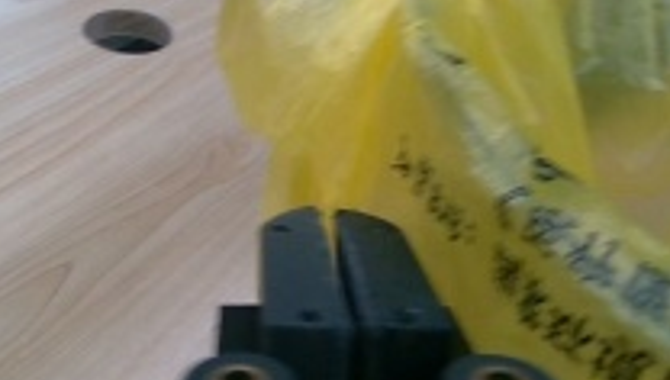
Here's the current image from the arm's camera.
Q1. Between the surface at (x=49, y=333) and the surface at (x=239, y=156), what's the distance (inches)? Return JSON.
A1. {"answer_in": 5.0}

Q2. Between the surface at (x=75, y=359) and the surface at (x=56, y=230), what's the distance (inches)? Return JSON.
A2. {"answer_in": 2.5}

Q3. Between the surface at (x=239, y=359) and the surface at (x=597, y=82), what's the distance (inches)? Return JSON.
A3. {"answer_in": 5.5}

